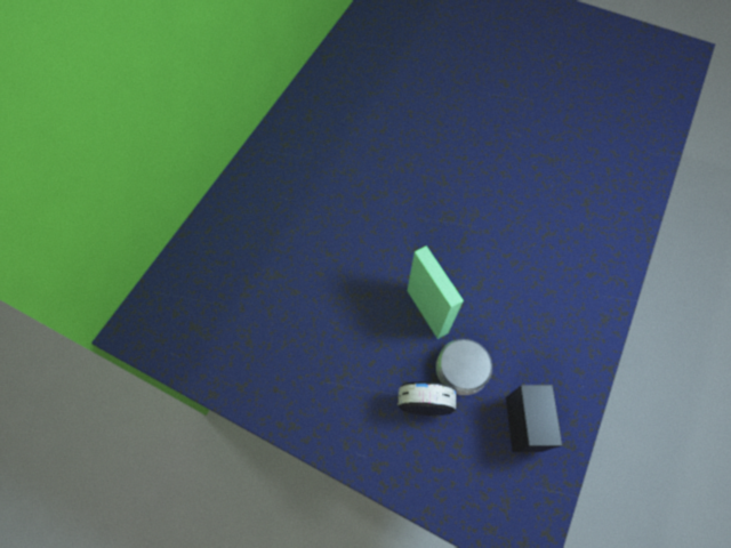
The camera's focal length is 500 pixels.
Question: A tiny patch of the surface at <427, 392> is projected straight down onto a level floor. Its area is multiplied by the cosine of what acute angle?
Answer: 4 deg

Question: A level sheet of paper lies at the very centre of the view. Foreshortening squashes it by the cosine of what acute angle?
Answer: 25 deg

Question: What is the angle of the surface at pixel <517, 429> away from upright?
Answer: 0 deg

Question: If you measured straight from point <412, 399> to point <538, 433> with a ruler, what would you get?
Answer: 0.177 m

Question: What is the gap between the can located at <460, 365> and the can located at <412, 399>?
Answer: 0.007 m

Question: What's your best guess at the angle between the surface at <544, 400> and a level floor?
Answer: 0 deg

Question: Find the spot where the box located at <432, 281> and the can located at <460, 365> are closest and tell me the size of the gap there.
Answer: 0.020 m

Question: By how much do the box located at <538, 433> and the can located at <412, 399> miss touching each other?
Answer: 0.087 m

